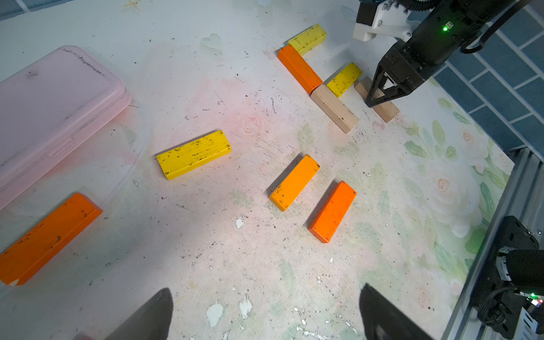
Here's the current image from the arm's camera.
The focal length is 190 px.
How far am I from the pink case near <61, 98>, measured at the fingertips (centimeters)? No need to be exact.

The Euclidean distance from the gripper fingertips to the pink case near <61, 98> is 29 cm.

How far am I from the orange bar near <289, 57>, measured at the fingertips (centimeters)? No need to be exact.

The Euclidean distance from the gripper fingertips to the orange bar near <289, 57> is 34 cm.

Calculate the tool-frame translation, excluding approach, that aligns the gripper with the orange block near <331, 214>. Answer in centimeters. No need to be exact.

To center the orange block near <331, 214> on the tool axis, the gripper moves 9 cm right and 7 cm down.

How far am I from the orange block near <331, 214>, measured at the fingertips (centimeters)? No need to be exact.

The Euclidean distance from the gripper fingertips to the orange block near <331, 214> is 19 cm.

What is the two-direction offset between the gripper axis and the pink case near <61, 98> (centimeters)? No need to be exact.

The alignment correction needed for the pink case near <61, 98> in the end effector's frame is 23 cm left and 7 cm up.

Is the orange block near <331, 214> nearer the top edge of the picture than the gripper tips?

Yes.

